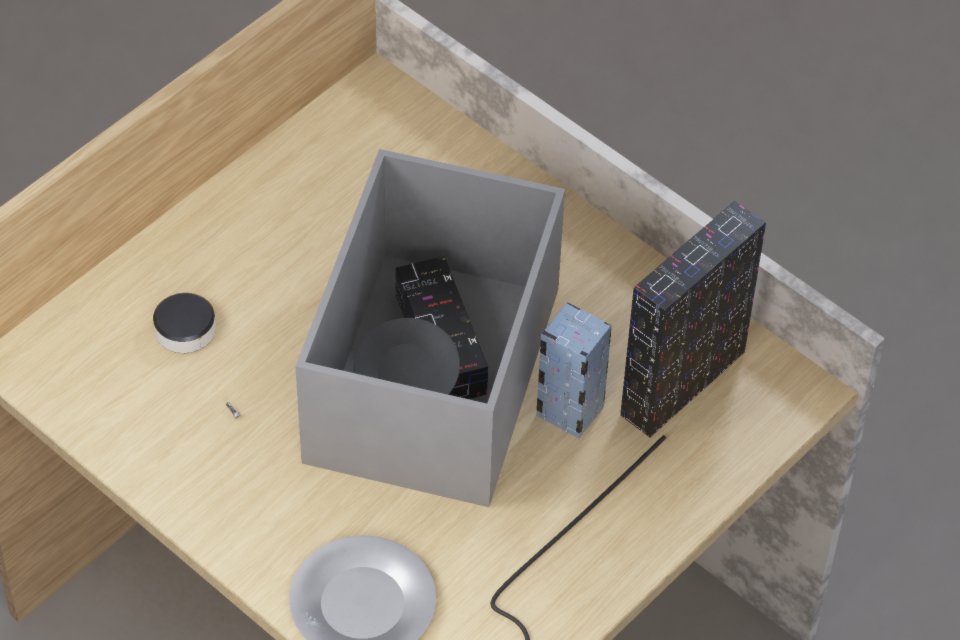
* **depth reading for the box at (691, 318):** 11.3ft
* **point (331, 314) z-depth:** 11.4ft
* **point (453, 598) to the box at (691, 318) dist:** 1.6ft
